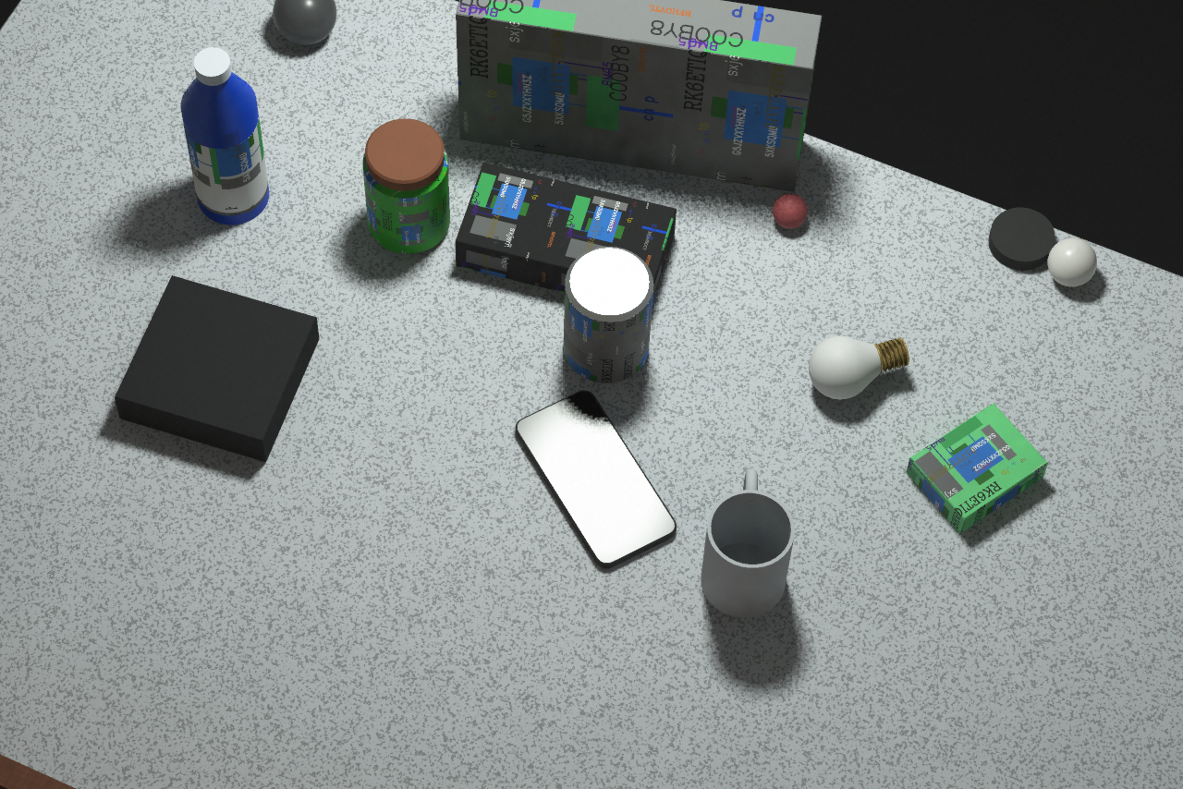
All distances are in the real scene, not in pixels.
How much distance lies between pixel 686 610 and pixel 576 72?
1.564ft

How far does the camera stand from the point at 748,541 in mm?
2340

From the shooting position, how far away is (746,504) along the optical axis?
7.489 feet

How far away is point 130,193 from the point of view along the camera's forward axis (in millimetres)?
2506

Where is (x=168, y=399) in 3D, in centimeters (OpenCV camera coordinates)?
(-35.5, 0.4, 235.9)

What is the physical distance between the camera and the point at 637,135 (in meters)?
2.488

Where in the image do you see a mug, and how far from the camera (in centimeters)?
[747,551], 233.8 centimeters

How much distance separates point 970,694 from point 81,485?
0.758m

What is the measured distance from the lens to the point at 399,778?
223.6 centimetres

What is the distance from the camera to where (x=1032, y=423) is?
240.9 centimetres

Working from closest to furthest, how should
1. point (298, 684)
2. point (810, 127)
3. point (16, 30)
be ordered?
point (298, 684) → point (16, 30) → point (810, 127)

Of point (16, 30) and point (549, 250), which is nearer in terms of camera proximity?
point (549, 250)

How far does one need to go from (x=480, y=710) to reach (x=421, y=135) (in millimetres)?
500

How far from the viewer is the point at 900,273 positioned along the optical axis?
248.2 centimetres

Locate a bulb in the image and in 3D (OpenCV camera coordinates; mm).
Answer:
(853, 364), at (221, -25, 2376)

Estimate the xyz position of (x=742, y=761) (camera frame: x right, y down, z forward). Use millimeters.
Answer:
(121, 294, 2249)

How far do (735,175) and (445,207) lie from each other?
0.265 meters

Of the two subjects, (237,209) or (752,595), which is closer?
(752,595)

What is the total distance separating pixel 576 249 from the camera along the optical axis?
243.7cm
